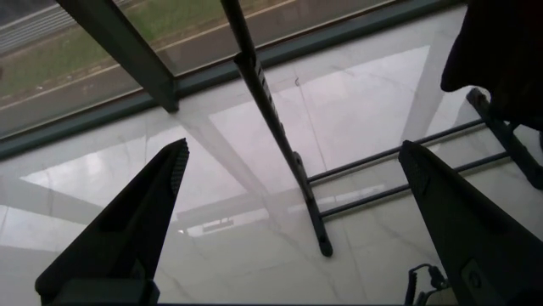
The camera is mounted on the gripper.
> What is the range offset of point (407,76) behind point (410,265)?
245 mm
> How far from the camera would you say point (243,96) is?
1215 mm
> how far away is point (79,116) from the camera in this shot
1313 mm
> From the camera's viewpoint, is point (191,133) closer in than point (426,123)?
no
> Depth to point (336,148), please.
1036 mm
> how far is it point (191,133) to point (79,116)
599 mm
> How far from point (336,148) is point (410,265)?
453 mm
